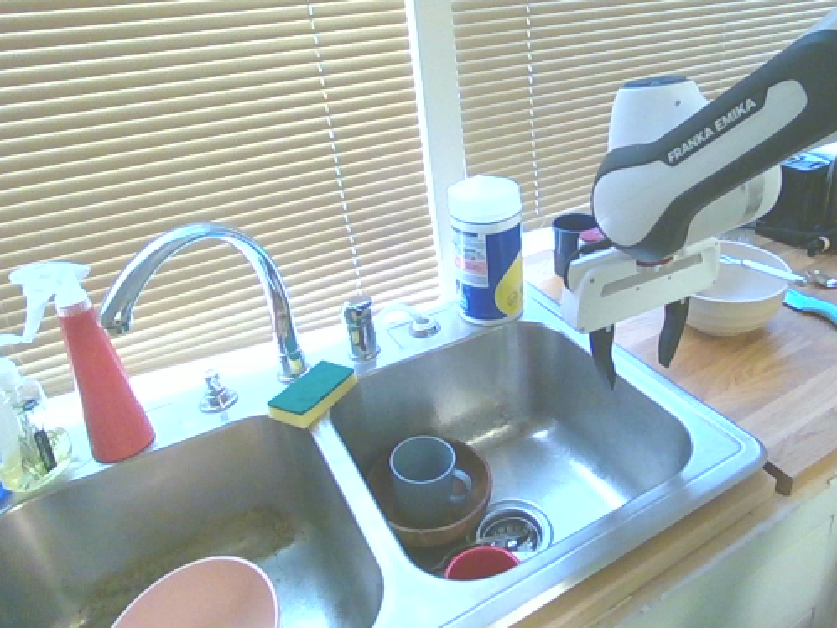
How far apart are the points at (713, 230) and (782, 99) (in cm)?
16.0
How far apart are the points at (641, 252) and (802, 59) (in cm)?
19.7
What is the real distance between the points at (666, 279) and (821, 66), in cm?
36.1
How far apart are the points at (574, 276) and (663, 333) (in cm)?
18.0
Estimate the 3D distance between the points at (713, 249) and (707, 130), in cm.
30.2
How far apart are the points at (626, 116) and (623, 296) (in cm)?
19.3
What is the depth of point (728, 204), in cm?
55.3
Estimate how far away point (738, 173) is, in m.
0.461
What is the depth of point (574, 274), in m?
0.680
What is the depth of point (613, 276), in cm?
68.8
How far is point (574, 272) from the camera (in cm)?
67.9
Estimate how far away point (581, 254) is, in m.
0.673
